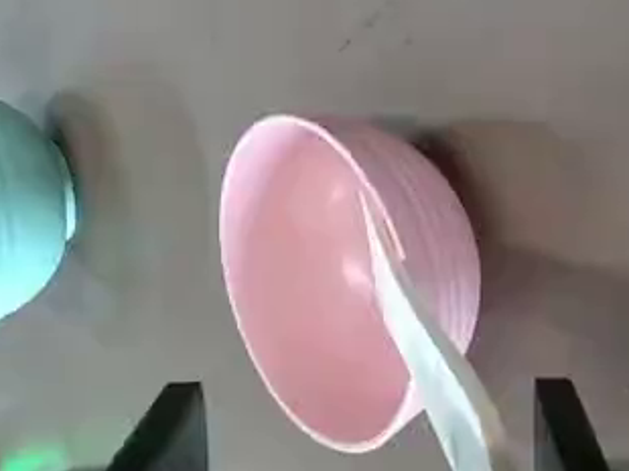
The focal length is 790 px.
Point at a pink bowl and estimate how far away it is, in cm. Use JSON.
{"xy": [297, 258], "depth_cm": 32.9}
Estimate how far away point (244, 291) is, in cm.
32.3
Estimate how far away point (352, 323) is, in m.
0.321
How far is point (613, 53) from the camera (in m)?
0.236
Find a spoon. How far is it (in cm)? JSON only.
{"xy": [463, 415], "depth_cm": 16.7}
